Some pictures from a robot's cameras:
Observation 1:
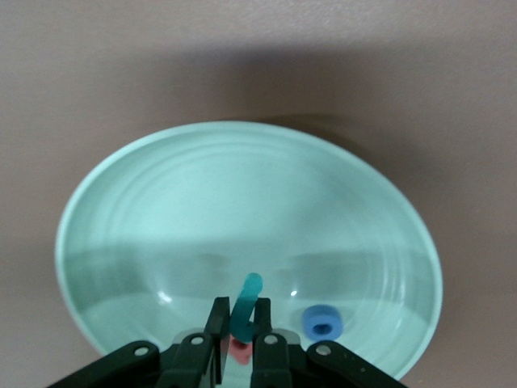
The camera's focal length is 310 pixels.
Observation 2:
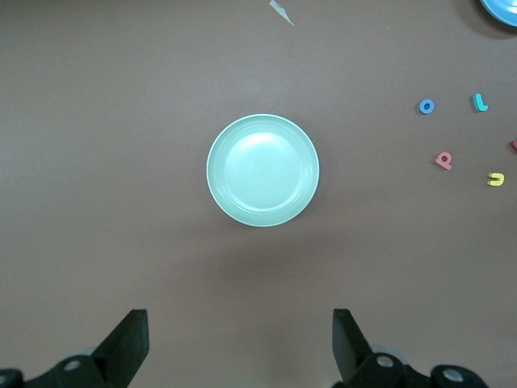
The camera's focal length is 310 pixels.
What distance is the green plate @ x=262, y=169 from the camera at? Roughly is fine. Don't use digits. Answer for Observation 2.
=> Fifty-seven centimetres
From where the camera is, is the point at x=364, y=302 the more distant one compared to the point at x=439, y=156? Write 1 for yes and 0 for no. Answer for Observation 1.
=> 1
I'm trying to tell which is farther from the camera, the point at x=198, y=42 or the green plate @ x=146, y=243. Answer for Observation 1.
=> The green plate @ x=146, y=243
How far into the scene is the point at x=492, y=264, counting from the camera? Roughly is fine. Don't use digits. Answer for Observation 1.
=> Seventeen centimetres
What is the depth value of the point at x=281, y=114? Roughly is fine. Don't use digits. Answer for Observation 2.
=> Fifty-six centimetres
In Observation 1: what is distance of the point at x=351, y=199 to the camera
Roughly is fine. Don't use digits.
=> Fifteen centimetres
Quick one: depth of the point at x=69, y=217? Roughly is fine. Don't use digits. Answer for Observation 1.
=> Fifteen centimetres
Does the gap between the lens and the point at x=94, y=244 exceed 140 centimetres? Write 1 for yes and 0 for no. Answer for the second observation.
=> 0
